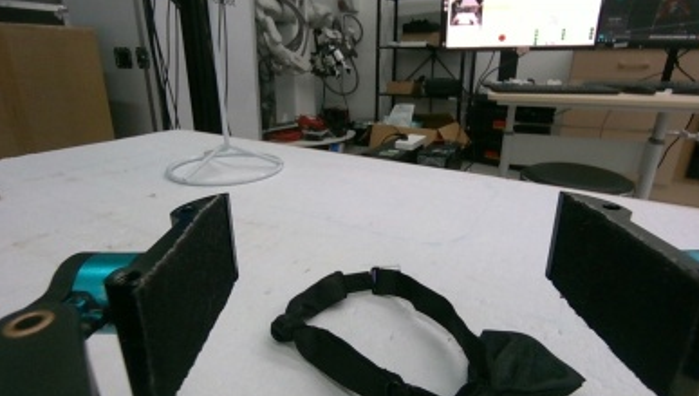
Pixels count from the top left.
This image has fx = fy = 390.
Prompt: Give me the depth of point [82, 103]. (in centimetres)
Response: 185.9

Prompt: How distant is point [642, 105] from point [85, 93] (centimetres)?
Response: 230.9

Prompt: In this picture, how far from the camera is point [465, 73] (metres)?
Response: 3.146

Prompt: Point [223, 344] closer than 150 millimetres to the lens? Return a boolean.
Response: false

